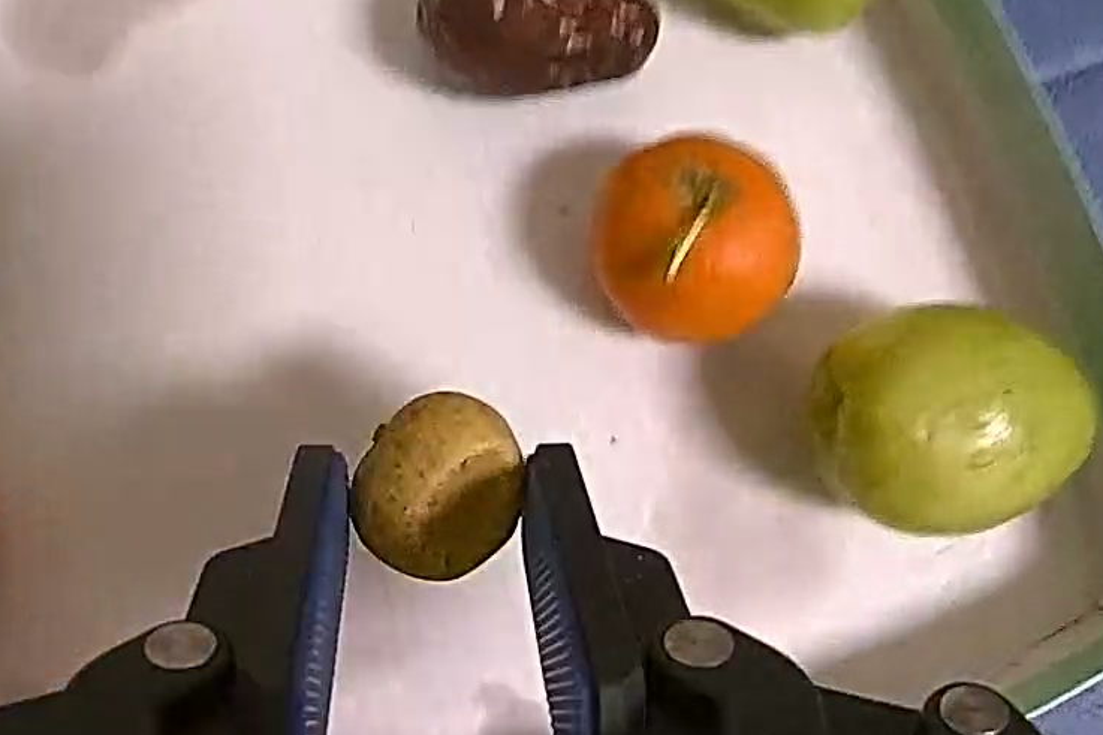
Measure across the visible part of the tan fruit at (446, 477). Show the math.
Actual size ≈ 2.5 cm
Edge pixels: (394, 569), (489, 404)
Apparent size = √((489 - 394)² + (569 - 404)²) = 190 px
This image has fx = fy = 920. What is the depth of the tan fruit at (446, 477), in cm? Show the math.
Distance = focal length · actual size / apparent size = 920 · 2.5 / 190 = 12.1 cm
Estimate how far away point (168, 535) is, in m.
0.16
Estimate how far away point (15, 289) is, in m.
0.18
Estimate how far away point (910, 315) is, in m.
0.13
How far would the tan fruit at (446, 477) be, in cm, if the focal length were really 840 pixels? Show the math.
Distance = focal length · actual size / apparent size = 840 · 2.5 / 190 = 11.1 cm
